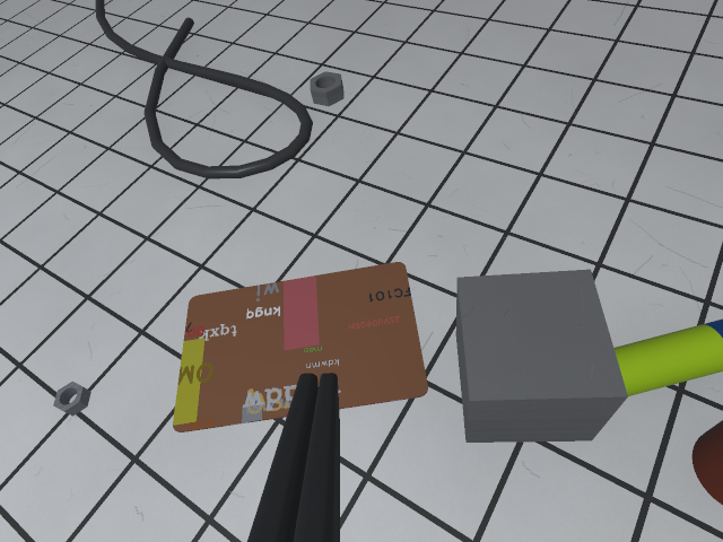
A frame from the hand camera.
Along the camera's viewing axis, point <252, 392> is 0.17 meters out.
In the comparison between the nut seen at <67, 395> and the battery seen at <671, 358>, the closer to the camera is the battery.
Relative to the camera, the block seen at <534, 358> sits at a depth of 0.12 meters.
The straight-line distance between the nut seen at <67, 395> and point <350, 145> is 0.16 meters.
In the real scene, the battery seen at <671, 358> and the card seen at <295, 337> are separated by 0.12 meters, point to point.
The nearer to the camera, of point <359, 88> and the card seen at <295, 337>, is the card seen at <295, 337>.
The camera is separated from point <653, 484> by 0.13 meters.
